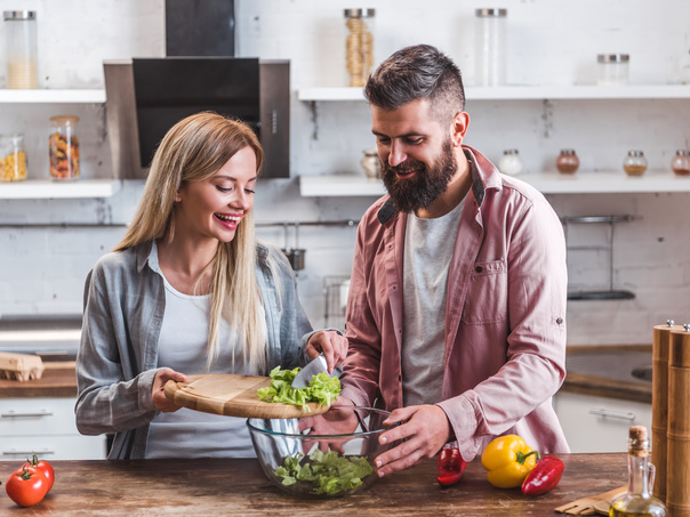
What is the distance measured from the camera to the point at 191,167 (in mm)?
1979

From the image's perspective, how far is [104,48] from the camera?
3559mm

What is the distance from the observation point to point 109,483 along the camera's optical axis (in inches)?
66.1

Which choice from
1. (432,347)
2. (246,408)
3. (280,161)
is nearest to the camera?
(246,408)

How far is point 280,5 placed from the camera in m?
3.55

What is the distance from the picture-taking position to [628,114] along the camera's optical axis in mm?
3677

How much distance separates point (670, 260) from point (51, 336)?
2606 mm

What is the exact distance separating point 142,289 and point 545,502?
100cm

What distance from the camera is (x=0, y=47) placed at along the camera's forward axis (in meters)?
3.56

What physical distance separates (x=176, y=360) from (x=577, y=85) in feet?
7.73

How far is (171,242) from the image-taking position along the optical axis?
6.80 ft

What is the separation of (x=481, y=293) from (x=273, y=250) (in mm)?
577

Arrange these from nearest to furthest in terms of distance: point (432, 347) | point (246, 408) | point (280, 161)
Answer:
point (246, 408) < point (432, 347) < point (280, 161)

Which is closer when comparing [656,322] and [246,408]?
[246,408]

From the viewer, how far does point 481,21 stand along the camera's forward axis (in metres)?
3.46

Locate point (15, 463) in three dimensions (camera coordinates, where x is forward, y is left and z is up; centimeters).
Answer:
(181, 70, -43)

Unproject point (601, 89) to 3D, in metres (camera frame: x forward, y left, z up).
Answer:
(3.33, -0.99, 0.65)

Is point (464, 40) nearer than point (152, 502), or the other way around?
point (152, 502)

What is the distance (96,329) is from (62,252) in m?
1.84

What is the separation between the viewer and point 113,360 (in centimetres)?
197

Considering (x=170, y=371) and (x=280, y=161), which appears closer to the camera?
(x=170, y=371)

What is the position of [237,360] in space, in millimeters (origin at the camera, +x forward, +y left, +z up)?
(1985, 249, -235)

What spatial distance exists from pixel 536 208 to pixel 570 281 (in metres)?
1.93
